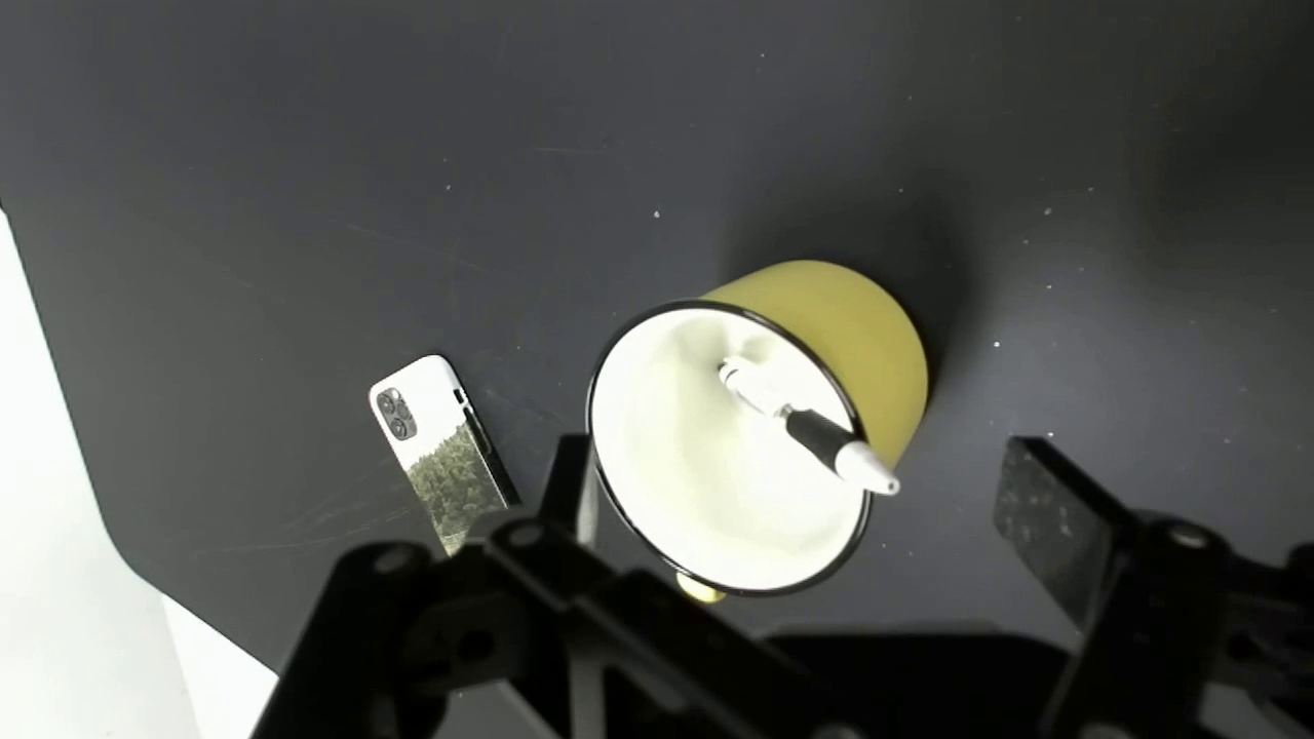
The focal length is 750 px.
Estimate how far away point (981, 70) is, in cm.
23.6
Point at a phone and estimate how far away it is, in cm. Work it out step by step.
Location: (422, 406)
Edge pixels: (402, 369), (479, 516)
Span in pixels = √((479 − 402)² + (516 − 369)²) = 166 px
True span ≈ 9.5 cm
Depth = focal length × true span ÷ span in pixels = 750 × 9.5 ÷ 166 = 42.9 cm
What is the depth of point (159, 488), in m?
0.706
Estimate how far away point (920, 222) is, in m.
0.261
